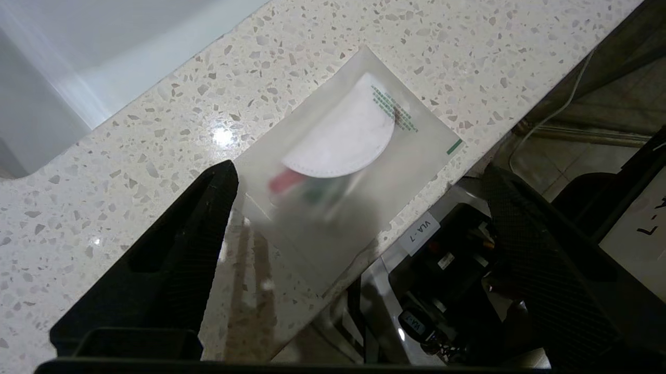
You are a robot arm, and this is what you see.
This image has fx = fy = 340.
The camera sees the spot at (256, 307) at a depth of 5.8 inches.
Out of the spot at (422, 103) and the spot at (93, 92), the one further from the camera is the spot at (93, 92).
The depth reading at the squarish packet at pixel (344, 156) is 6.3 inches.
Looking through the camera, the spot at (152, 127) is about 6.0 inches away.
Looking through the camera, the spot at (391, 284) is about 29.4 inches away.
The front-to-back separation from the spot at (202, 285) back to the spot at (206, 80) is 2.2 inches.
